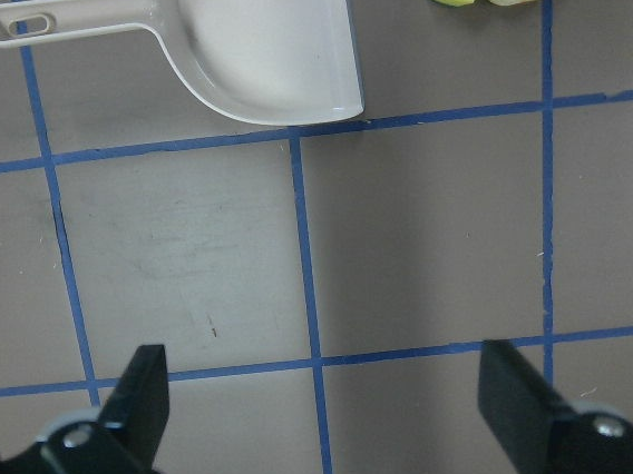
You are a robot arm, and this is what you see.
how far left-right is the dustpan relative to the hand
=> Just about 51 mm left.
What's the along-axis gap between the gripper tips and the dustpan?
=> 350 mm more.
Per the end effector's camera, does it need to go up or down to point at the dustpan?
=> It has to go up to point at the dustpan.
